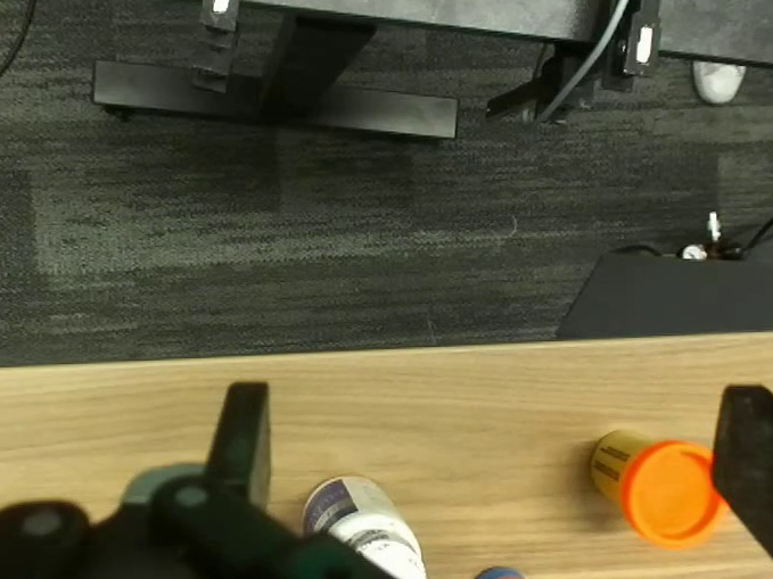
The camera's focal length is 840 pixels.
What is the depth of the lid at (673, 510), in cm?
40.0
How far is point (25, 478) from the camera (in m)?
0.40
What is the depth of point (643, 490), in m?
0.39
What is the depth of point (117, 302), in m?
1.45
